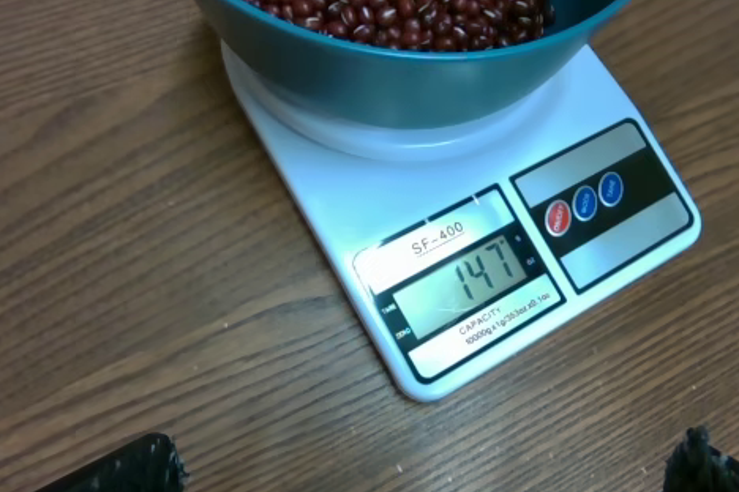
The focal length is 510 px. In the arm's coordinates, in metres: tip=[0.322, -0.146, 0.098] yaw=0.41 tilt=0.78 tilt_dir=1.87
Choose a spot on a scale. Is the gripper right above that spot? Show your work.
Scale: at (618, 219)
Where the gripper would land: (397, 458)
Offset right in the image ≈ 0.090 m
Offset up in the image ≈ 0.096 m
Image right, in the arm's axes = (cos(yaw), sin(yaw)) = (cos(0.41), sin(0.41)) = (0.917, 0.399)
Image up, in the arm's axes = (-sin(yaw), cos(yaw)) = (-0.399, 0.917)
Move = offset right × image right + offset up × image up = 0.090 × (0.917, 0.399) + 0.096 × (-0.399, 0.917) = (0.044, 0.124) m
Goal = tip + move = (0.322, -0.146) + (0.044, 0.124) = (0.366, -0.022) m
Length of the move = √(0.044² + 0.124²) = 0.132 m
Lined up (within 0.02 m)? 0.132 ≥ 0.02, so no
